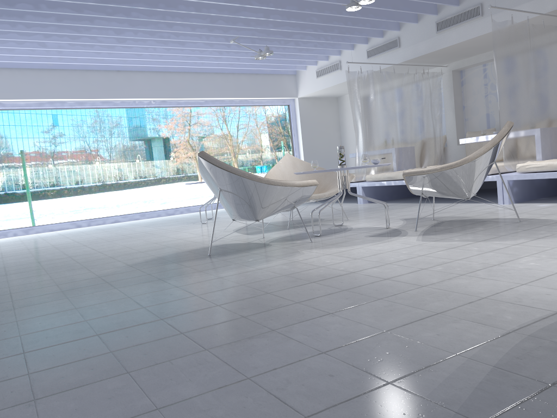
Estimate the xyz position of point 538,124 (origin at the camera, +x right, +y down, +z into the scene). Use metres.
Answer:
(2.82, -0.91, 5.24)

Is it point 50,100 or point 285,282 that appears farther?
point 50,100

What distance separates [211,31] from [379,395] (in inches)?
237

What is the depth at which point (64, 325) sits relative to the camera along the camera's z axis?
201 centimetres

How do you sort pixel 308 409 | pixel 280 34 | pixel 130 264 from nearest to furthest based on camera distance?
pixel 308 409
pixel 130 264
pixel 280 34

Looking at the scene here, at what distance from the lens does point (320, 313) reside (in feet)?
5.96

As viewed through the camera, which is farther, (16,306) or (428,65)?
(428,65)

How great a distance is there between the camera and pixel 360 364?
4.31 ft

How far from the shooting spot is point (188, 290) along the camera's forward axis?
244 cm

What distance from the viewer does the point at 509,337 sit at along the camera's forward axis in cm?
140

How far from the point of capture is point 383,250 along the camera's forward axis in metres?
3.00

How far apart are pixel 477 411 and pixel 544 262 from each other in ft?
5.01

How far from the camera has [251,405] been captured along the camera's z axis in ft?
3.75

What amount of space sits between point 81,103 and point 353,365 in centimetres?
746

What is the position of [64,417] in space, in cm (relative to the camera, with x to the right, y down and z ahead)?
(-52, 51, 118)

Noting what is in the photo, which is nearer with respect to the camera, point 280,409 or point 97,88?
point 280,409

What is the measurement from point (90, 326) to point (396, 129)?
19.5ft

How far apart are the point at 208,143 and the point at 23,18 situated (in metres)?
5.48

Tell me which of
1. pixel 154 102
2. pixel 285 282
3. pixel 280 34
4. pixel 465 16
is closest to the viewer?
pixel 285 282

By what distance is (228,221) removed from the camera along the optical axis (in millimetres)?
6098

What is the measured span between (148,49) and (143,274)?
4899 millimetres

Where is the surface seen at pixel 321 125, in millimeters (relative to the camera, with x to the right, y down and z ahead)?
(887, -1712, 9892)

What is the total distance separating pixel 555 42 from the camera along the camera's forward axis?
17.6 ft
